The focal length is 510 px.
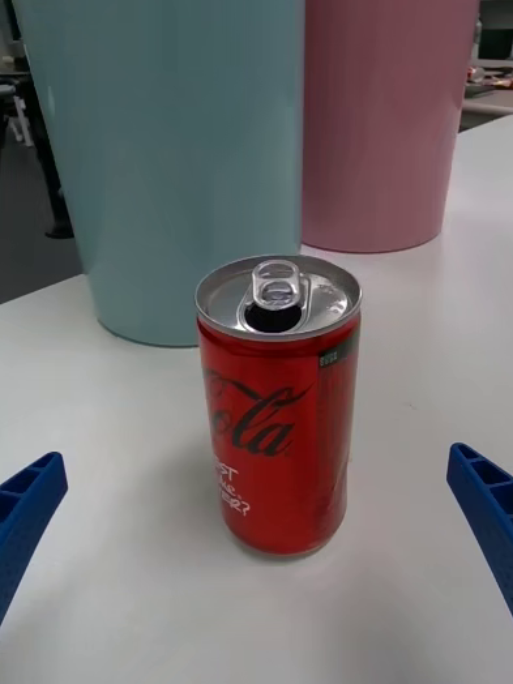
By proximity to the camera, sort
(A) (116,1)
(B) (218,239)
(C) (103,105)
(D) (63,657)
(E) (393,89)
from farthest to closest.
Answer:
1. (E) (393,89)
2. (B) (218,239)
3. (C) (103,105)
4. (A) (116,1)
5. (D) (63,657)

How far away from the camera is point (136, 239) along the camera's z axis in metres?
0.280

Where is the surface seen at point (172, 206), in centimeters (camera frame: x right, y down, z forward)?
(-4.4, -7.1, 26.7)

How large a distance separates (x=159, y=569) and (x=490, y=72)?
225.6 cm

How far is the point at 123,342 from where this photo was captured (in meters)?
0.329

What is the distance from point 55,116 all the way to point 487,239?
352mm

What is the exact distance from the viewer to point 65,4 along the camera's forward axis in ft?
0.709

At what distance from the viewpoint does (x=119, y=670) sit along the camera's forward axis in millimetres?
168

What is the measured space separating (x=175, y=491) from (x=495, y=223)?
1.269ft

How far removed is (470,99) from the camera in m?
1.487

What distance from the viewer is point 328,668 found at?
0.165m

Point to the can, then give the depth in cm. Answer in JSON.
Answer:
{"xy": [278, 405], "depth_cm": 15.4}

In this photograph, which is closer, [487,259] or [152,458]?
[152,458]

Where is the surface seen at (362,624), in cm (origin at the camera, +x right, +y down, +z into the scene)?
(3.6, 9.5, 17.5)

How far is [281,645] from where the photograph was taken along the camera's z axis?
0.171m

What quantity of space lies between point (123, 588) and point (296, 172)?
0.772ft

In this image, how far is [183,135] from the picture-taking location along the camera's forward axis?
0.805ft

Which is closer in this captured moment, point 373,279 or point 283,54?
point 283,54
